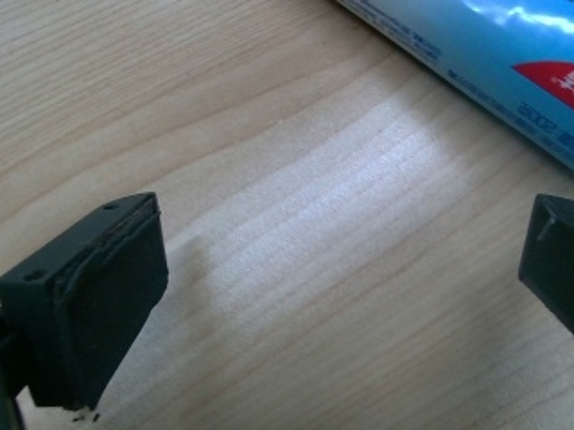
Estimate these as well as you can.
Question: Which is farther away in this picture, the spot at (x=119, y=205) or the spot at (x=191, y=140)?
Answer: the spot at (x=191, y=140)

Question: Which is farther away in this picture, the spot at (x=17, y=110) or the spot at (x=481, y=375)?
Answer: the spot at (x=17, y=110)

Question: Which is farther away in this picture, the spot at (x=323, y=384) or the spot at (x=142, y=42)?
Answer: the spot at (x=142, y=42)

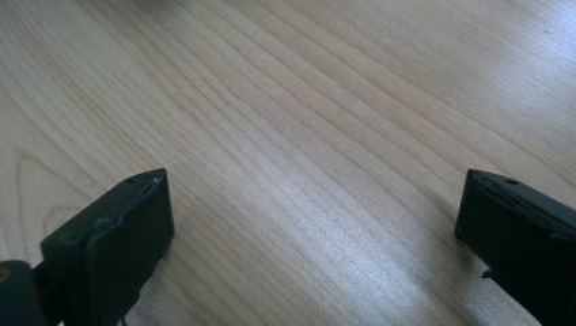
Question: Which is farther away in this picture, the spot at (x=510, y=311) or the spot at (x=325, y=72)?
Answer: the spot at (x=325, y=72)

Question: Which is farther away in this picture, the spot at (x=443, y=40) or the spot at (x=410, y=205)?
Answer: the spot at (x=443, y=40)

